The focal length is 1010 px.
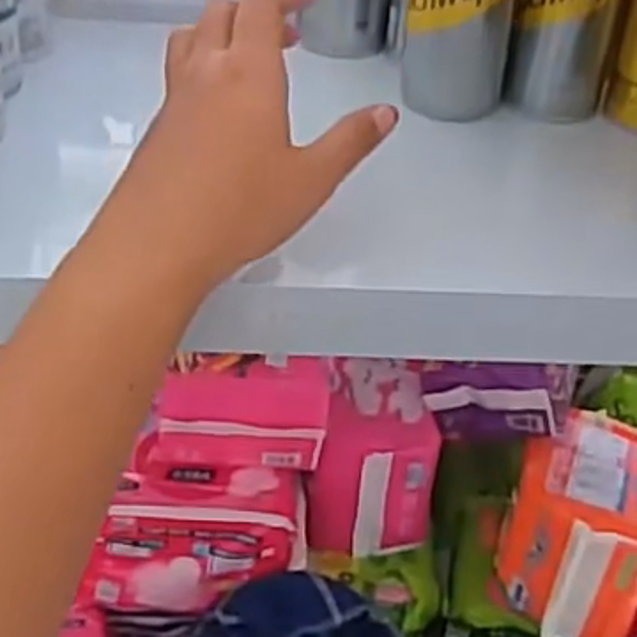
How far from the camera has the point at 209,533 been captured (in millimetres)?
604

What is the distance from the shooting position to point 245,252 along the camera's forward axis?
33.7 cm

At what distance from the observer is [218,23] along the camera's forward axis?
37.2 cm

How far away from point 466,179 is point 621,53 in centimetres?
10.0

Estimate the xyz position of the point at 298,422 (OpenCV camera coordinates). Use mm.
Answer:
(-12, 59, 592)

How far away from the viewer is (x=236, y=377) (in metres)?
0.58

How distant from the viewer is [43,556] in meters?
0.27

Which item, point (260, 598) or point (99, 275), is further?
point (260, 598)

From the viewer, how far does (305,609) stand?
61.8 centimetres

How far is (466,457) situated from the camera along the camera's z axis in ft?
2.46

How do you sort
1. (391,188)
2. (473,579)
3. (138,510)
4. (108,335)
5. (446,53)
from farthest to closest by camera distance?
(473,579) > (138,510) > (391,188) > (446,53) > (108,335)

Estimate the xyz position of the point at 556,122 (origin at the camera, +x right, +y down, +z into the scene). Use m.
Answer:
(0.124, -0.102, 0.522)

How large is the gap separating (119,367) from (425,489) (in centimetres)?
39.7

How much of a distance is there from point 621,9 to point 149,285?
0.30 m

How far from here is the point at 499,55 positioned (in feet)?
1.61

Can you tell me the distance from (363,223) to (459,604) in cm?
27.7

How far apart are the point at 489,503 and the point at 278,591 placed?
0.18m

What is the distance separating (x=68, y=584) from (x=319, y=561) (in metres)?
0.41

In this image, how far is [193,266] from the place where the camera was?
1.033 ft

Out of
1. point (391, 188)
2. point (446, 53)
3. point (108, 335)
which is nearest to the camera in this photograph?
point (108, 335)

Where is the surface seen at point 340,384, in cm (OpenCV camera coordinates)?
(1.4, 4.3, 67.4)

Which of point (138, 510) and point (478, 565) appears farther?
point (478, 565)
